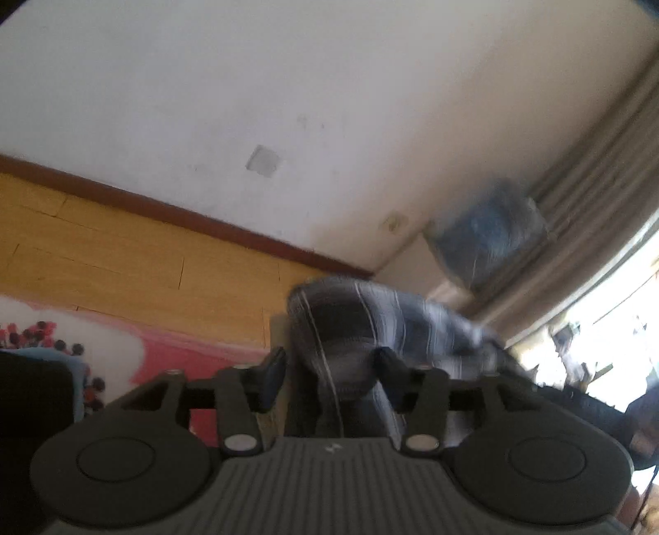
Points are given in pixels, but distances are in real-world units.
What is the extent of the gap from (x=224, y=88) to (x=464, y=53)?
27.96 inches

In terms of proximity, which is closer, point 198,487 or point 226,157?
point 198,487

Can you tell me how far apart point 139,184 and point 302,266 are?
26.90 inches

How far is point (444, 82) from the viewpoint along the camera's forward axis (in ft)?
2.491

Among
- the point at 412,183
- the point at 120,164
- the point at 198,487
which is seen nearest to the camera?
the point at 198,487

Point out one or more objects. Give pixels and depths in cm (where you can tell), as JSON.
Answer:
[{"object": "brown baseboard", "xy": [185, 214], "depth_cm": 91.9}, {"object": "wooden floor", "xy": [136, 264], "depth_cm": 77.4}, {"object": "curtain", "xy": [597, 197]}]

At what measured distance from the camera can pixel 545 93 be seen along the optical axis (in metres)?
0.778

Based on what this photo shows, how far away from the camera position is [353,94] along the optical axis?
76.4cm

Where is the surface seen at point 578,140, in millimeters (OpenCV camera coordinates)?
(1019, -568, 897)

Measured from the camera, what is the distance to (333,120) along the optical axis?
818mm

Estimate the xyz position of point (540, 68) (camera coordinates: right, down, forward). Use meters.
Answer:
(0.714, -0.723, 0.706)

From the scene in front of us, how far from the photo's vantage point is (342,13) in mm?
584

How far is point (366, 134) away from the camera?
864 mm

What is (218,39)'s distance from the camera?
0.577 m

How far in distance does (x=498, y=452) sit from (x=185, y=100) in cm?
93.9

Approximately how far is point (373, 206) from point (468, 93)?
1.717 feet

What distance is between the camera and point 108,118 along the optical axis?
64.3 centimetres

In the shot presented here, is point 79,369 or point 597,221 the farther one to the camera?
point 597,221
